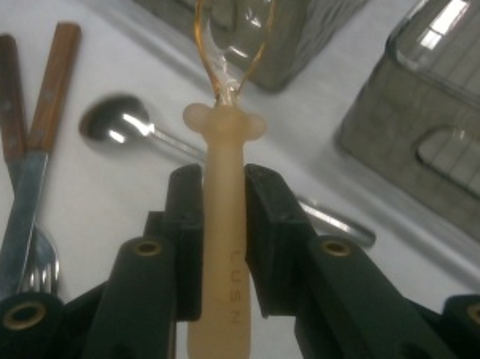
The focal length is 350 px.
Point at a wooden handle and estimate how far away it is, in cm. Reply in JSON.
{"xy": [67, 34], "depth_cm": 23.1}
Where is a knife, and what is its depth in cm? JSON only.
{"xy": [18, 239], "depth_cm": 18.2}
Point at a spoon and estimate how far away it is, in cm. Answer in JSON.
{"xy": [116, 123], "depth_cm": 20.7}
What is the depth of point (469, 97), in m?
0.12
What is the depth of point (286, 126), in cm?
20.7
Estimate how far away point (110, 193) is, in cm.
19.8
